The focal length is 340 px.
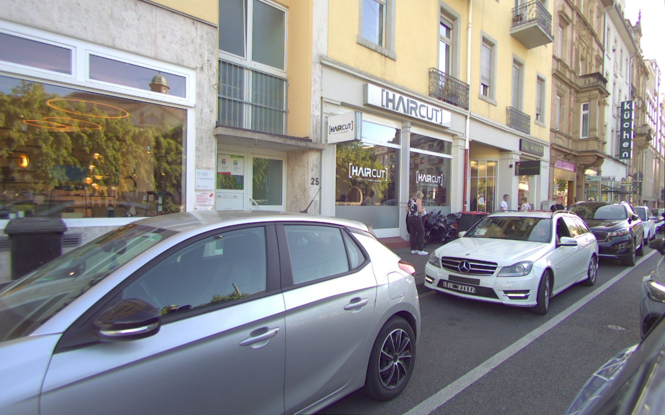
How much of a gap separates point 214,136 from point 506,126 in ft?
40.8

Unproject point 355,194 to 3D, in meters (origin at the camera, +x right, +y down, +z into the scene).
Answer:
(1.28, -0.41, 16.25)

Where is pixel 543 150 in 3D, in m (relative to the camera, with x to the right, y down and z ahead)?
(10.69, -2.56, 17.09)

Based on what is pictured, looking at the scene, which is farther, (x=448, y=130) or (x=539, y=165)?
(x=539, y=165)

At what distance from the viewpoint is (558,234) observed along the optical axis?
6.15 metres

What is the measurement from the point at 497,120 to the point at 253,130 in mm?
10859

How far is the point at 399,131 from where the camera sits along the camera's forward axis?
10.3 m

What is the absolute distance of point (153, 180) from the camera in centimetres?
837

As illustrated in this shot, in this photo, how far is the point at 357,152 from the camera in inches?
631

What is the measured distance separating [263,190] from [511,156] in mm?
11584

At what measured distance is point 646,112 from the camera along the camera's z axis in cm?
3963

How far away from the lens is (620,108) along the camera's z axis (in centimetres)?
2934

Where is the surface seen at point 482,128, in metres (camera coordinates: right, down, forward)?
(5.89, -2.74, 13.09)

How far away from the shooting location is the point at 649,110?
4039cm

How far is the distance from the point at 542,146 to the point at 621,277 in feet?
38.3

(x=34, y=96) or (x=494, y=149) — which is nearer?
(x=34, y=96)

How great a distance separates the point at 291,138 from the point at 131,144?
5.81 meters

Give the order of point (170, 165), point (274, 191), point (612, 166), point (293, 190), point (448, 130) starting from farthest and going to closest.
point (612, 166) > point (448, 130) > point (274, 191) > point (293, 190) > point (170, 165)

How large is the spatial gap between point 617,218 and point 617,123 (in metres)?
26.2

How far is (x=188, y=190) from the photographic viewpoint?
6.00 metres

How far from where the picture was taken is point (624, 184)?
102ft

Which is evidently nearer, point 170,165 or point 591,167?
point 170,165

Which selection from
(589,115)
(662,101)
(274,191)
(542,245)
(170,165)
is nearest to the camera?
(542,245)
